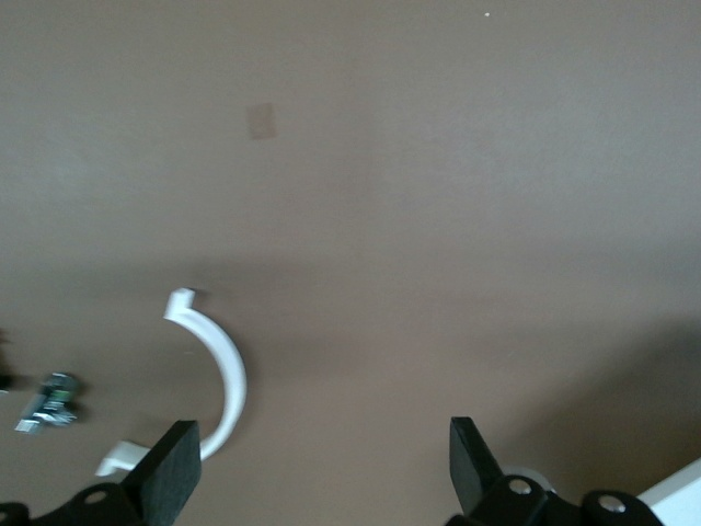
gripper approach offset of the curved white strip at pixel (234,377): 23.2 cm
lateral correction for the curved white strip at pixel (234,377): left
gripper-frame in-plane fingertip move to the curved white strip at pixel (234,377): 10.3 cm to the left / 6.2 cm down
